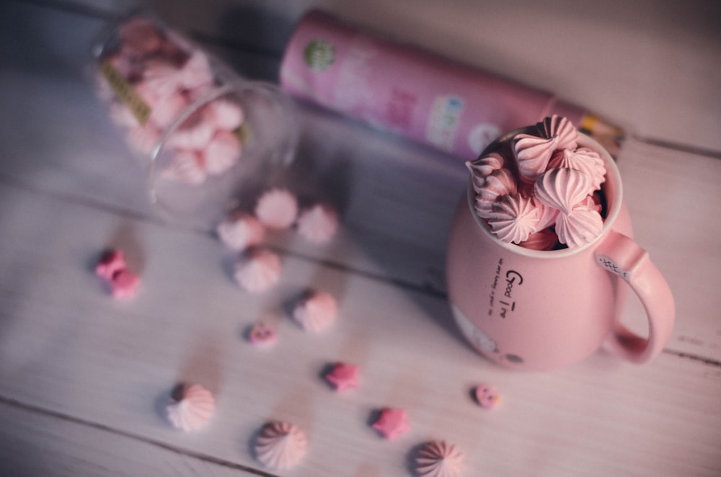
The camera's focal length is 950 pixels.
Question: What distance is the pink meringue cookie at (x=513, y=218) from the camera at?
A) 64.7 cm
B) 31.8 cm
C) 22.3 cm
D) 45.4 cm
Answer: D)

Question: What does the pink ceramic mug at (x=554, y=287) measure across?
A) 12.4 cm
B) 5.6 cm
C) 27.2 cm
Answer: A)

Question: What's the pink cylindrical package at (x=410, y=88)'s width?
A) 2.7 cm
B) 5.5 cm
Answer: B)

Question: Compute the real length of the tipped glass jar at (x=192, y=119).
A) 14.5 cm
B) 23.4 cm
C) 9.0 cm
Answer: A)

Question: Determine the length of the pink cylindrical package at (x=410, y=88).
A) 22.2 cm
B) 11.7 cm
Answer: A)

